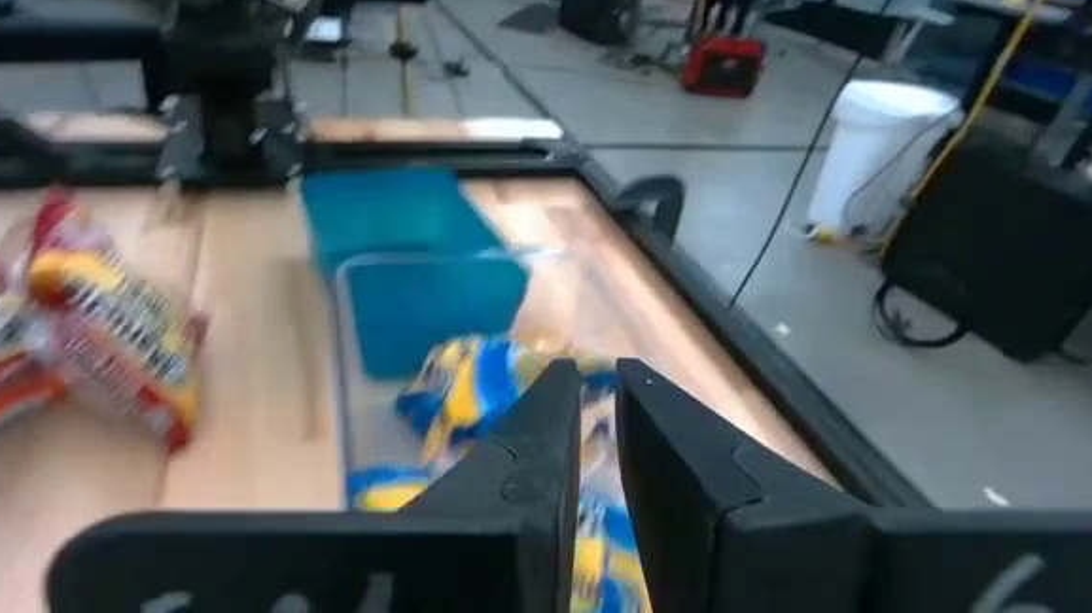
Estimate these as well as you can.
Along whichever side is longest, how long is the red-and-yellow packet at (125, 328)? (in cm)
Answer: I'd say 11.1 centimeters.
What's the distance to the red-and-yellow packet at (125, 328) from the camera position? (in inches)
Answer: I'd estimate 12.3 inches.
